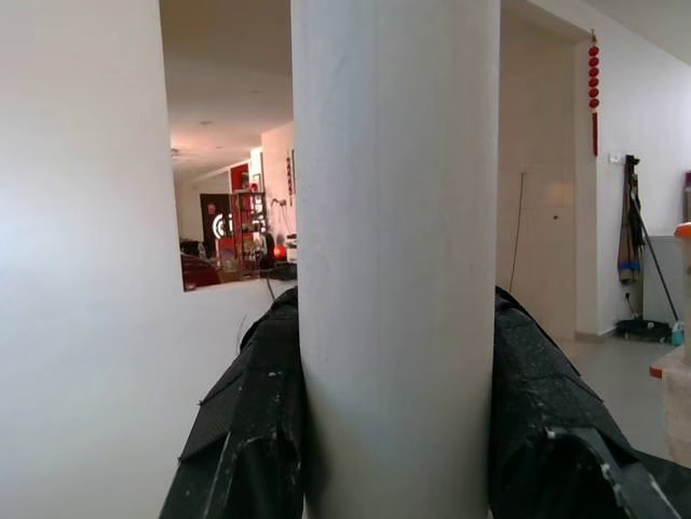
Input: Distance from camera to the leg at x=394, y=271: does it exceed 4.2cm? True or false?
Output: True.
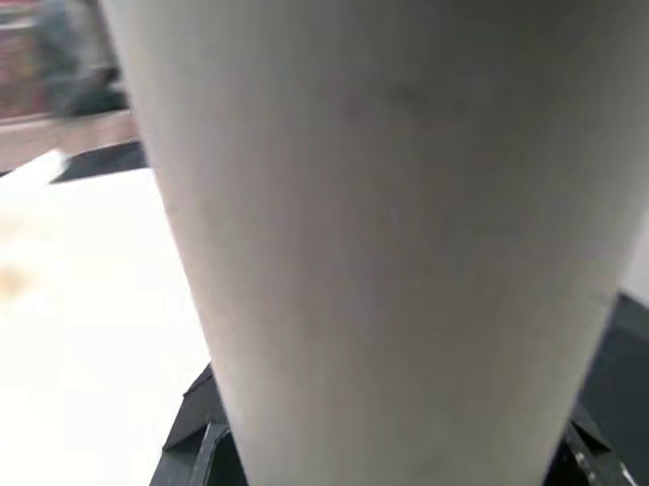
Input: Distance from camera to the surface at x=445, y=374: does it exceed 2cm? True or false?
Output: True.
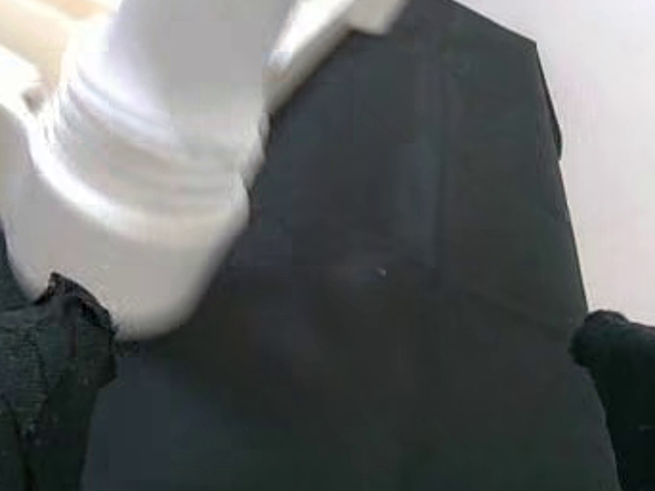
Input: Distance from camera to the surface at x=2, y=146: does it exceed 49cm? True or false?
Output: False.
